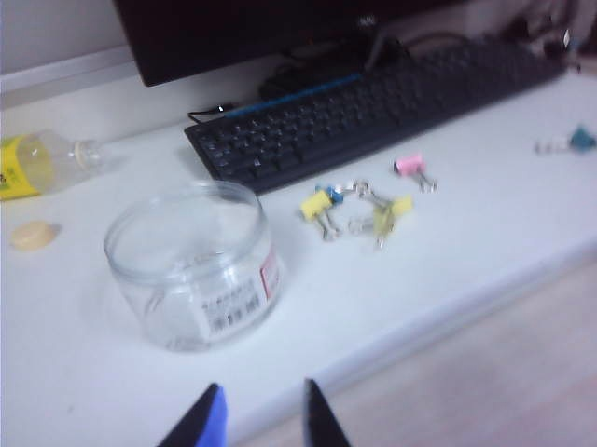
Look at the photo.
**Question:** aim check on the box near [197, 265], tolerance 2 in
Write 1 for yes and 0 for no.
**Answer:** 0

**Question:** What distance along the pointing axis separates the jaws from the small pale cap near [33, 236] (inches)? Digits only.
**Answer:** 10.1

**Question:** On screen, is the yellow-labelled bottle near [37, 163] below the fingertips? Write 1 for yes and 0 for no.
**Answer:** 0

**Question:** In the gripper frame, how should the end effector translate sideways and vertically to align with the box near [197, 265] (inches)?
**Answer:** left 2.0 and down 2.1

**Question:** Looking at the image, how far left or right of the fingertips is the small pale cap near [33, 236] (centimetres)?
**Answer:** left 23.4

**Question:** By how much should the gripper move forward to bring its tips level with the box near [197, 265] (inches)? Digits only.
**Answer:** 5.0

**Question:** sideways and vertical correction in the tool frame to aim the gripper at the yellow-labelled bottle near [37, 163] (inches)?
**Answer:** left 10.7 and down 3.1

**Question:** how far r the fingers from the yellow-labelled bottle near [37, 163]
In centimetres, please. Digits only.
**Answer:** 44.8

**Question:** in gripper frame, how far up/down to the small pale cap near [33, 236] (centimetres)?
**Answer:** down 11.2

